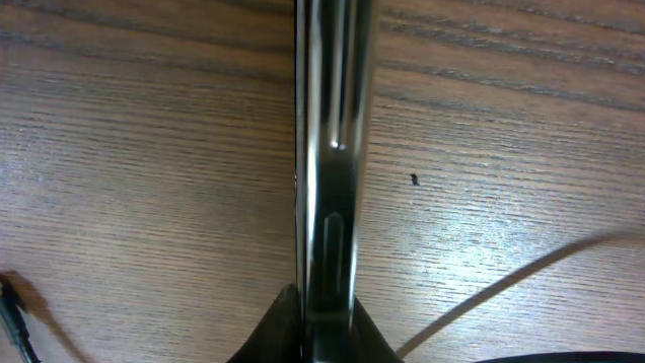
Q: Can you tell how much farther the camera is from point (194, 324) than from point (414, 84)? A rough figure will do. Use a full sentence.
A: From the camera, point (194, 324) is more distant than point (414, 84) by 46 mm.
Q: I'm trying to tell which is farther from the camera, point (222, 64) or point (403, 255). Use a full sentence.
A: Between point (222, 64) and point (403, 255), the one lying at greater depth is point (403, 255).
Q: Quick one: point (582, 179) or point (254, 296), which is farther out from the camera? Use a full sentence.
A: Comparing point (254, 296) with point (582, 179), the object at greater depth is point (254, 296).
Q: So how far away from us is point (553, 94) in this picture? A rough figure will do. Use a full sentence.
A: The camera sees point (553, 94) at a depth of 104 mm.
